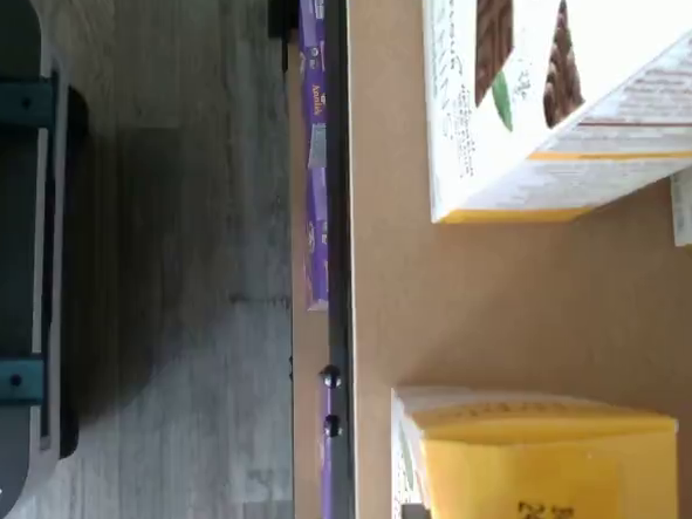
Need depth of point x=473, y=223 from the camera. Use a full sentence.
Relative to the camera, point x=473, y=223 sits at a depth of 0.263 meters.
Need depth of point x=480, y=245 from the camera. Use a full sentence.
Relative to the camera, point x=480, y=245 sits at a depth of 0.264 meters.
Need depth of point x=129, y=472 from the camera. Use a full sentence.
Relative to the camera, point x=129, y=472 sits at a depth of 0.942 meters.
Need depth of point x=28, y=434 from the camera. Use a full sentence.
Relative to the camera, point x=28, y=434 sits at a depth of 0.619 meters.
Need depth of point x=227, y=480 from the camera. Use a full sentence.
Relative to the camera, point x=227, y=480 sits at a depth of 0.954 meters.
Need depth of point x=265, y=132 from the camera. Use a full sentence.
Relative to the camera, point x=265, y=132 sits at a depth of 1.024 meters.
